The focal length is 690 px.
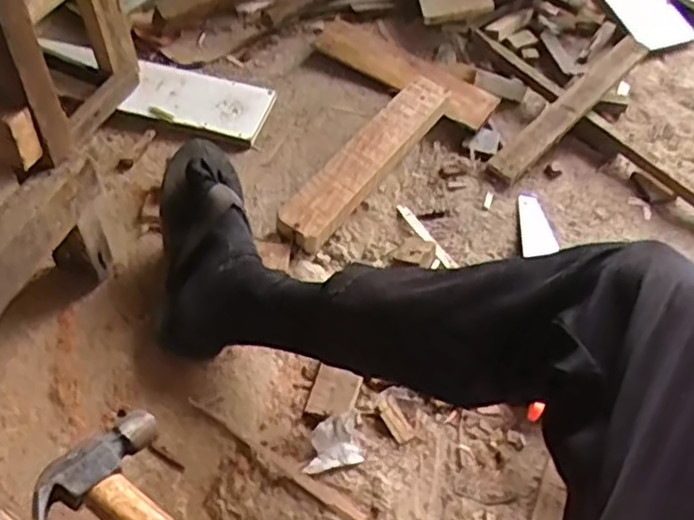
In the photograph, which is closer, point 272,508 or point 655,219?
point 272,508

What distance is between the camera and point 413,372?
63.2 cm

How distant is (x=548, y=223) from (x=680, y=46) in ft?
2.137

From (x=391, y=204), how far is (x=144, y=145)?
14.26 inches

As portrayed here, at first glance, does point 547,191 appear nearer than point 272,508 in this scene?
No

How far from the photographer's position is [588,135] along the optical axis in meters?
1.108

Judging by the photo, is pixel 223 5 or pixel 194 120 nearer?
pixel 194 120

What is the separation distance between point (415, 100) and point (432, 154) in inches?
3.35

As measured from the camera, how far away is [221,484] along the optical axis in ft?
2.348

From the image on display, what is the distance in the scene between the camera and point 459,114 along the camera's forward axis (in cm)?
110.5

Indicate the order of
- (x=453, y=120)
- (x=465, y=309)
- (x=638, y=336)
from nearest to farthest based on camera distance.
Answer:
(x=638, y=336)
(x=465, y=309)
(x=453, y=120)

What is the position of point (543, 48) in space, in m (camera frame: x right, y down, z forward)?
(0.364, -0.392, 1.274)

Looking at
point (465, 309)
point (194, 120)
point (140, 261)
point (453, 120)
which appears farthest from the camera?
point (453, 120)

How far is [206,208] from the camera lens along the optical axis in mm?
779

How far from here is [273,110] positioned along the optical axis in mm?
1050

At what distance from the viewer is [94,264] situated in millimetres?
810

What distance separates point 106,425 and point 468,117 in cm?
71.2

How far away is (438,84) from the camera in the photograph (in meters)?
1.096

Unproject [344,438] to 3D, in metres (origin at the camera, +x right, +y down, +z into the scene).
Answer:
(-0.003, 0.198, 0.765)

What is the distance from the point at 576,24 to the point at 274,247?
2.693 ft

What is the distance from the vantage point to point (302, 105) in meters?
1.074

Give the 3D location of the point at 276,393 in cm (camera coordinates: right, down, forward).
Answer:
(-8.0, 15.2, 78.4)

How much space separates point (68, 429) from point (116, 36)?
567 millimetres
